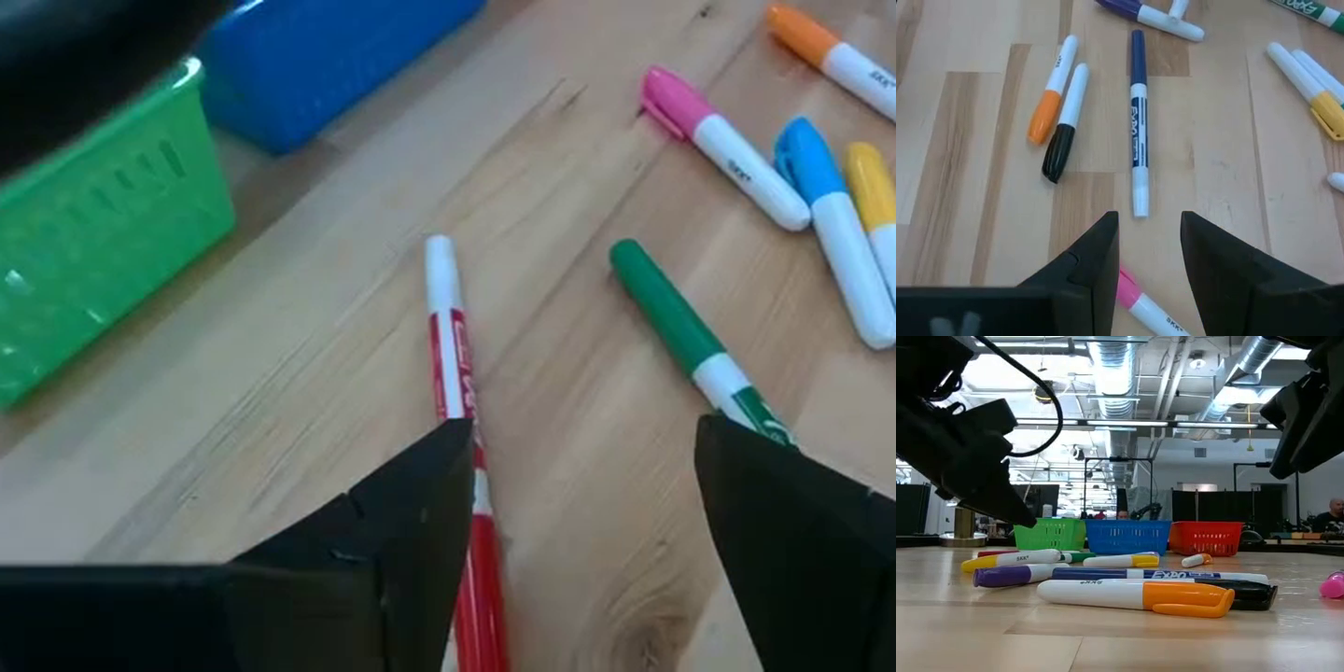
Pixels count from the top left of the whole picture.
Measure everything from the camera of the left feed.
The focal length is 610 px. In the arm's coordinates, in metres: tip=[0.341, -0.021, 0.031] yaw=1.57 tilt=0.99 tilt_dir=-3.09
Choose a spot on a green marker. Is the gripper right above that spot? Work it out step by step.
Green marker: at (680, 340)
Going straight down, the gripper lands at: (592, 525)
Offset right in the image: about 0.025 m
Offset up in the image: about 0.046 m
Image right, in the arm's axes = (cos(yaw), sin(yaw)) = (cos(1.57), sin(1.57)) = (0.001, 1.000)
Image up, in the arm's axes = (-sin(yaw), cos(yaw)) = (-1.000, 0.001)
Move = offset right * image right + offset up * image up = 0.025 * (0.001, 1.000) + 0.046 * (-1.000, 0.001) = (-0.046, 0.025) m
New position = tip + move = (0.341, -0.021) + (-0.046, 0.025) = (0.295, 0.004) m
Length of the move = sqrt((-0.046)^2 + 0.025^2) = 0.052 m
Lined up (within 0.02 m)? 0.052 >= 0.02, so no
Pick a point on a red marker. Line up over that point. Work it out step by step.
Red marker: at (443, 355)
Going straight down, the gripper lands at: (592, 525)
Offset right in the image: about -0.037 m
Offset up in the image: about 0.043 m
Image right, in the arm's axes = (cos(yaw), sin(yaw)) = (cos(1.57), sin(1.57)) = (0.001, 1.000)
Image up, in the arm's axes = (-sin(yaw), cos(yaw)) = (-1.000, 0.001)
Move = offset right * image right + offset up * image up = -0.037 * (0.001, 1.000) + 0.043 * (-1.000, 0.001) = (-0.043, -0.037) m
New position = tip + move = (0.341, -0.021) + (-0.043, -0.037) = (0.298, -0.058) m
Length of the move = sqrt((-0.043)^2 + (-0.037)^2) = 0.057 m
Lined up before the move (within 0.02 m)? 0.057 >= 0.02, so no
